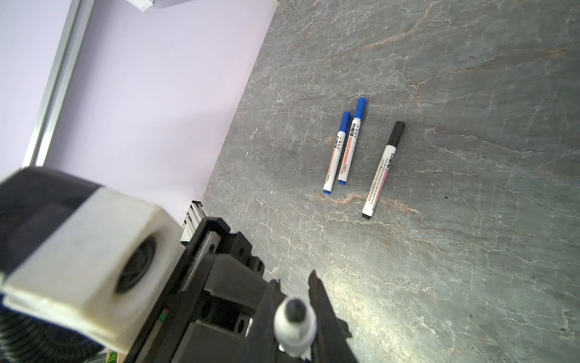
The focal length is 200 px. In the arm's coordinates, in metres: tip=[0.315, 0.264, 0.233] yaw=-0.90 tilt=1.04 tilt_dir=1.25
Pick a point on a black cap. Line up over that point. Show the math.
Black cap: pixel (399, 125)
Going straight down, the gripper lands at: (291, 290)
Gap right in the image ≈ 0.016 m
Gap up in the image ≈ 0.173 m
Image right, in the arm's axes = (cos(yaw), sin(yaw)) = (cos(-0.90), sin(-0.90)) = (0.622, -0.783)
Image up, in the arm's axes = (-sin(yaw), cos(yaw)) = (0.783, 0.622)
Move = gap right × image right + gap up × image up = 0.016 × (0.622, -0.783) + 0.173 × (0.783, 0.622) = (0.145, 0.095) m
New position = tip + move = (0.315, 0.264) + (0.145, 0.095) = (0.460, 0.359) m
Distance to move = √(0.145² + 0.095²) = 0.173 m
Already lined up (within 0.02 m)? 0.173 ≥ 0.02, so no
